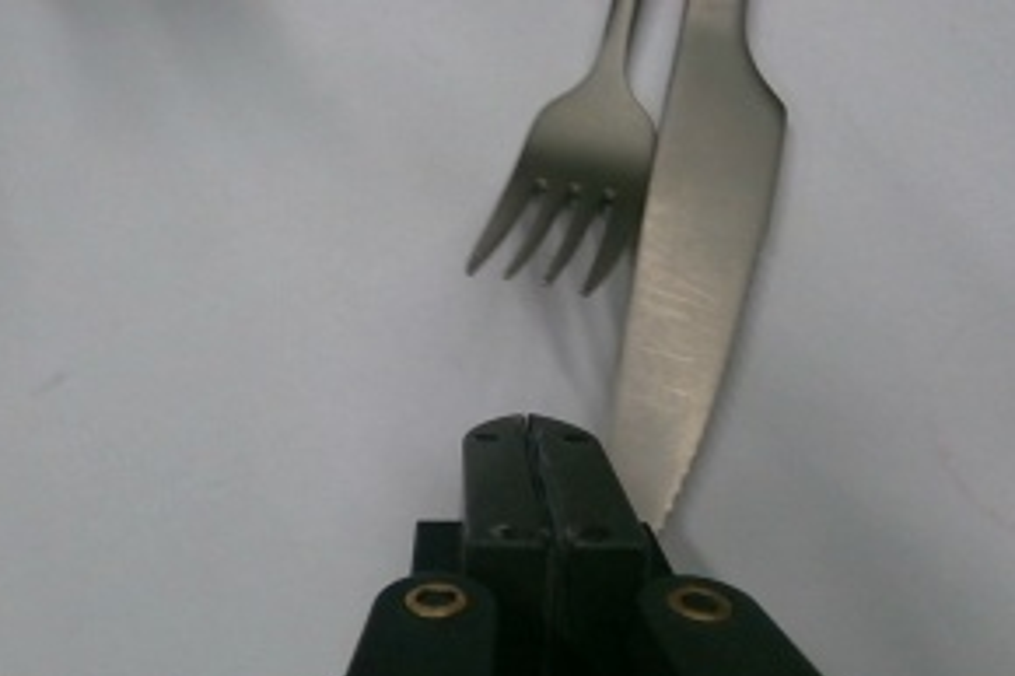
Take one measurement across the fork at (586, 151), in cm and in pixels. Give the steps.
True size ≈ 2.3 cm
Edges: (532, 126), (646, 180)
Size in pixels = sqrt((646 - 532)^2 + (180 - 126)^2) = 126 px
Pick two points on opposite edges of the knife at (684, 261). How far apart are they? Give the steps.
True size ≈ 1.8 cm
Edges: (639, 253), (749, 273)
Size in pixels = sqrt((749 - 639)^2 + (273 - 253)^2) = 112 px
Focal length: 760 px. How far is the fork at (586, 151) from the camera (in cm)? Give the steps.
Distance = focal length * true size / size in pixels = 760 * 2.3 / 126 = 13.9 cm
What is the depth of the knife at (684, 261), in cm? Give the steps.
Distance = focal length * true size / size in pixels = 760 * 1.8 / 112 = 12.2 cm
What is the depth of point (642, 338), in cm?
12.1
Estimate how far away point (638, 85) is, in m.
0.139
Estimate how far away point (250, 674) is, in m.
0.113
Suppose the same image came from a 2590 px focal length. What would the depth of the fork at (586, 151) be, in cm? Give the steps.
Distance = focal length * true size / size in pixels = 2590 * 2.3 / 126 = 47.3 cm
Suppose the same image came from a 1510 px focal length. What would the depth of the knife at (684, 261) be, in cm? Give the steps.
Distance = focal length * true size / size in pixels = 1510 * 1.8 / 112 = 24.3 cm
